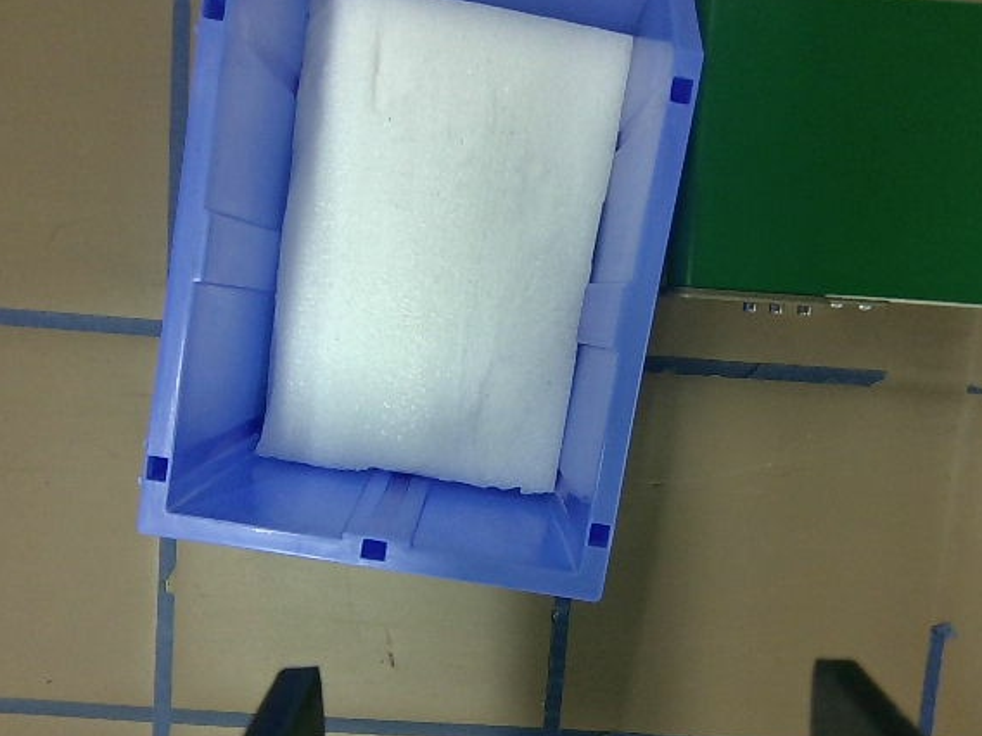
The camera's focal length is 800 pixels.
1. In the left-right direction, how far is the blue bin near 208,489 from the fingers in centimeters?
My estimate is 14.9 cm left.
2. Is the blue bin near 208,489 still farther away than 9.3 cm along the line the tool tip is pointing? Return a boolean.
True
